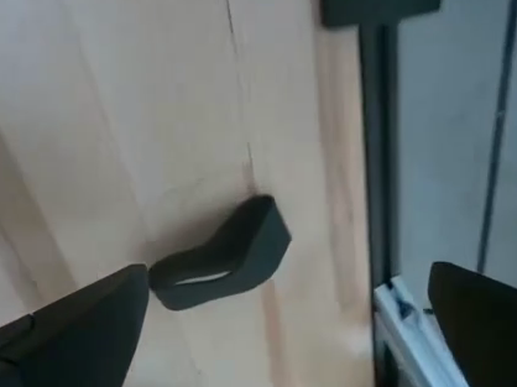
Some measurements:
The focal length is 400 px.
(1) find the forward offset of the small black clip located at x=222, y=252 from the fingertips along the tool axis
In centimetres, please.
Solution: 3.8 centimetres
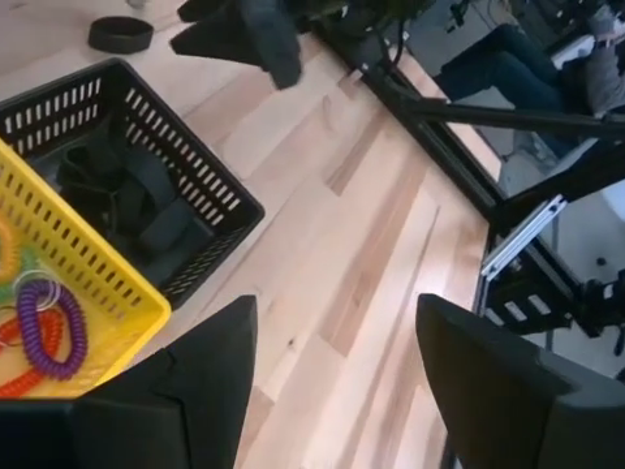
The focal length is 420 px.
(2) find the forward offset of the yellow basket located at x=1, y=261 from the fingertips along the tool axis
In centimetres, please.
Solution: 12.7 centimetres
